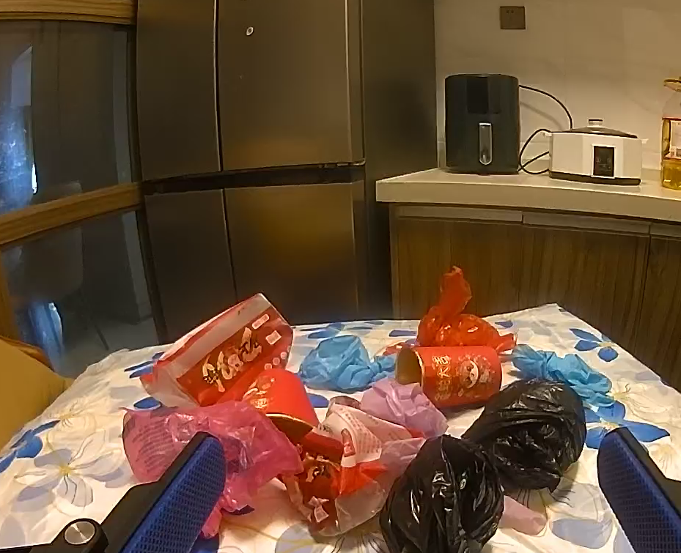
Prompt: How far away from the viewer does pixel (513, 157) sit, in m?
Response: It's about 1.212 metres away.

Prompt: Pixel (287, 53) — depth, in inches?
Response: 36.4 inches from the camera.

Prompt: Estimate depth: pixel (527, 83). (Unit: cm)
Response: It's about 130.4 centimetres away.

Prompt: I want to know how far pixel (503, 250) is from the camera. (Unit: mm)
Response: It's 971 millimetres away.

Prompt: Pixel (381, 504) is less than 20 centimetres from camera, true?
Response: no

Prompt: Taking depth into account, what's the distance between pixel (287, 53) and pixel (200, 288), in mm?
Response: I get 672 millimetres.

